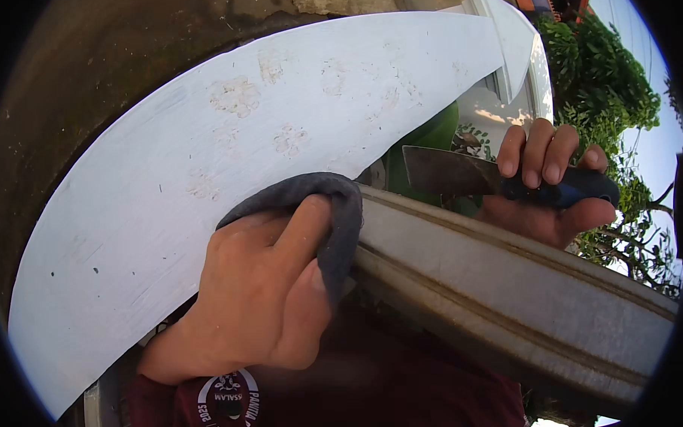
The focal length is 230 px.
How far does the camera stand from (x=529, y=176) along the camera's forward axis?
115 mm

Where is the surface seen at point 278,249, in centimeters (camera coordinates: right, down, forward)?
(-2.9, 1.7, 10.4)

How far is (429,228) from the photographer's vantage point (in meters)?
0.15

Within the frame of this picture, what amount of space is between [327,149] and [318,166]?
17 millimetres

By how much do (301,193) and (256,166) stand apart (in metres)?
0.07

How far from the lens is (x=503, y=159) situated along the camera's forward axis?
0.417 feet

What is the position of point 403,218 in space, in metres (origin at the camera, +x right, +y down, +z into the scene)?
(0.045, 0.004, 0.164)

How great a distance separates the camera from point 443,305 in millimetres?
102

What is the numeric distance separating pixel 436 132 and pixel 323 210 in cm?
26.3

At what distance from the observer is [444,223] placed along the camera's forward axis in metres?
0.15

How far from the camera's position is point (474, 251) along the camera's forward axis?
118 mm

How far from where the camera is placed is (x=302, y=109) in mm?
176

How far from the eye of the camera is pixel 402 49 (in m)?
0.22

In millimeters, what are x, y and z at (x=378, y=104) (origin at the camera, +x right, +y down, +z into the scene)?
(39, -112, 219)

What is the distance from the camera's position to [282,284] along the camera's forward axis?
0.10m
